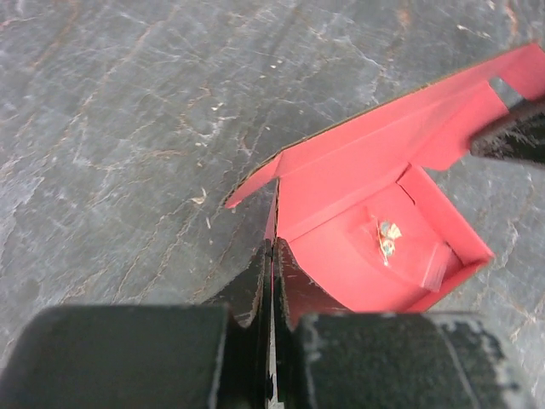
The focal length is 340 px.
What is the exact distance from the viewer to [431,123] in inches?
6.71

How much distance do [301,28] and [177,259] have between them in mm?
213

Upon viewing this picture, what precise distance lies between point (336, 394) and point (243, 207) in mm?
208

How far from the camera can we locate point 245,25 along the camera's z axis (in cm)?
27.4

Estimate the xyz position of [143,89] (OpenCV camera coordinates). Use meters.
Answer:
(-0.100, -0.086, 0.247)

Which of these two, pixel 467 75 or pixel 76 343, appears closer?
pixel 76 343

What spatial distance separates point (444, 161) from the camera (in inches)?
8.12

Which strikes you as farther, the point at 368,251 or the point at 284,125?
the point at 284,125

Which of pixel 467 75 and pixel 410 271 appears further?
pixel 410 271

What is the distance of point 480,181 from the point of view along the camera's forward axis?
0.870 feet

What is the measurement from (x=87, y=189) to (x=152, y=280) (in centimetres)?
7.6

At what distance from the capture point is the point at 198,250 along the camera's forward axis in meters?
0.223

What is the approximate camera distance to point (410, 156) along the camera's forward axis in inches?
8.19

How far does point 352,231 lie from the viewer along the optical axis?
23.0 cm

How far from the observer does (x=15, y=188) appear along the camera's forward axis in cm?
21.7

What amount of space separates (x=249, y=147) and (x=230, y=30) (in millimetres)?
105

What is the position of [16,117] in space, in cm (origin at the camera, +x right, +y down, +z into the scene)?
(-18.1, -6.1, 22.9)

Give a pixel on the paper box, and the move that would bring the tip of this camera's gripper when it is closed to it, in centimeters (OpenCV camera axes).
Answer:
(366, 230), offset (6.4, -0.2, 8.2)
